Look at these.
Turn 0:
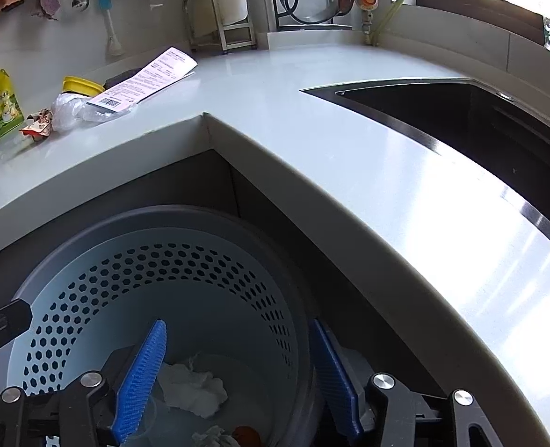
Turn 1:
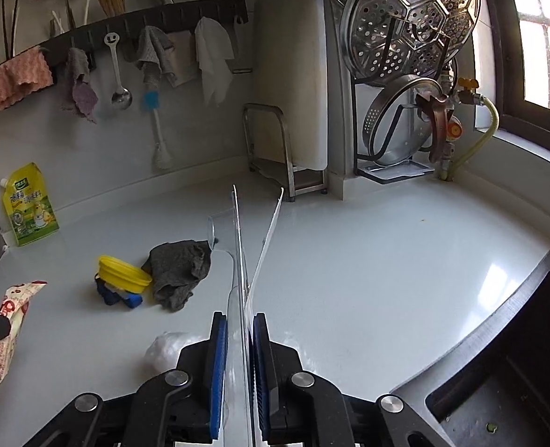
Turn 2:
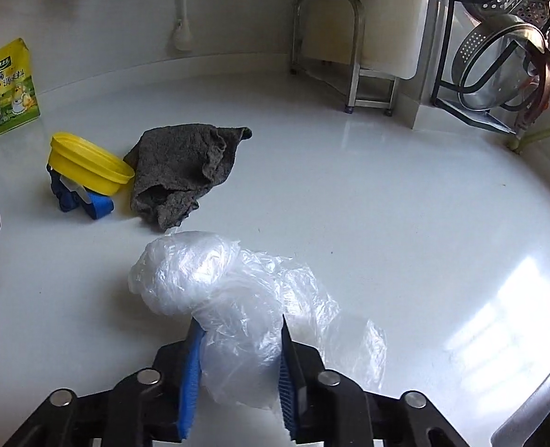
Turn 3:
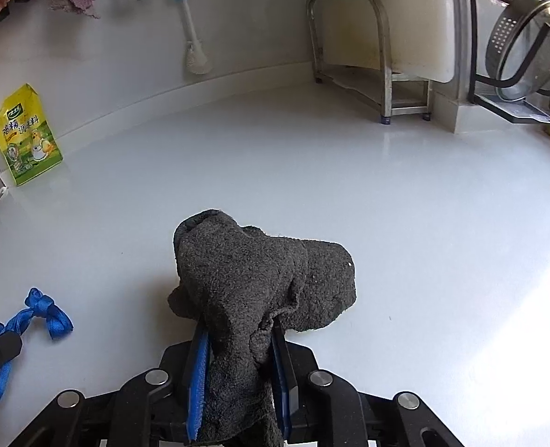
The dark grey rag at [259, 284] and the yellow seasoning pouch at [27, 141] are 54.4 cm apart.
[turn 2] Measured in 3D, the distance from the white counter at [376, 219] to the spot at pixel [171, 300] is 15.5 cm.
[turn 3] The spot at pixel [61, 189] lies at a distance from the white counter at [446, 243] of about 45.2 cm.
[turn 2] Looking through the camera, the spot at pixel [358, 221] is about 19.9 cm away.
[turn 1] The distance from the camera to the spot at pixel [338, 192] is 51.6 cm.
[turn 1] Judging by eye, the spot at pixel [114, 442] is 4.9 cm from the camera.
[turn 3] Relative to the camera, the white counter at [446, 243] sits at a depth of 18.0 cm.
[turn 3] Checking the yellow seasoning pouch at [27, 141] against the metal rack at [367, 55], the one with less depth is the metal rack.
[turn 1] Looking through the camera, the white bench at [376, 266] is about 34.6 cm away.
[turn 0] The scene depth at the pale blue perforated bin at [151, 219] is 23.9 cm.
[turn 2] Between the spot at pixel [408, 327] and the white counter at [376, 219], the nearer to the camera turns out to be the spot at pixel [408, 327].
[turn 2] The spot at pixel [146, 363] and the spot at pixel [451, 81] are 44.6 cm apart.
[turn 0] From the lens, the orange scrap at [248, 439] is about 27.9 cm away.
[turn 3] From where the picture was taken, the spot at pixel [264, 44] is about 42.9 cm away.
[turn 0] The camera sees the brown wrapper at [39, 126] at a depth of 26.6 cm.
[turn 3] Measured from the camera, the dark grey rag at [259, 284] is 10.8 cm away.
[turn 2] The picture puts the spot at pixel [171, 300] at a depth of 10.5 cm.
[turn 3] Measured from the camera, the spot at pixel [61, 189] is 32.6 cm away.
